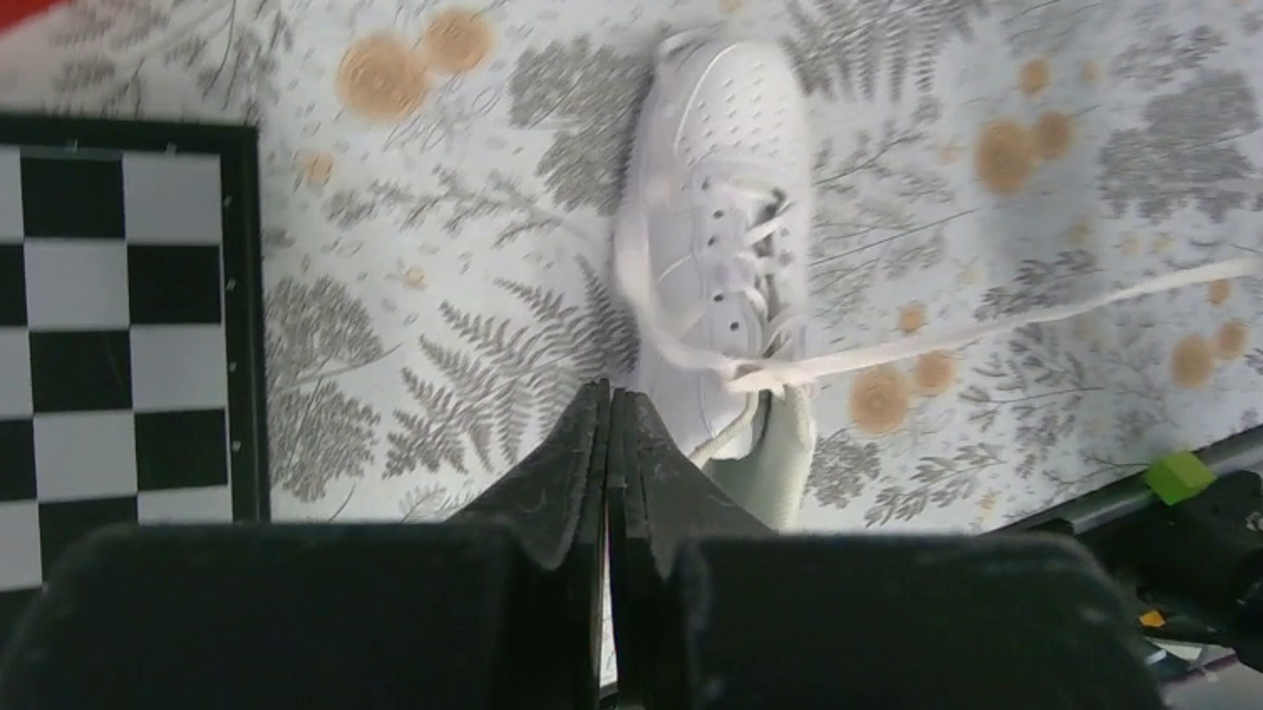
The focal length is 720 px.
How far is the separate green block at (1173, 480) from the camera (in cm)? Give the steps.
Real span ≈ 3.6 cm
Opposite edges: (1156, 494), (1199, 461)
Span in pixels = √((1199 - 1156)² + (494 - 461)²) = 54 px
Distance = focal length × real span / span in pixels = 720 × 3.6 / 54 = 48.0 cm
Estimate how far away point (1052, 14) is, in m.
0.450
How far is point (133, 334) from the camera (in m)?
0.299
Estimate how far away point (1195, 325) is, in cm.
50.6
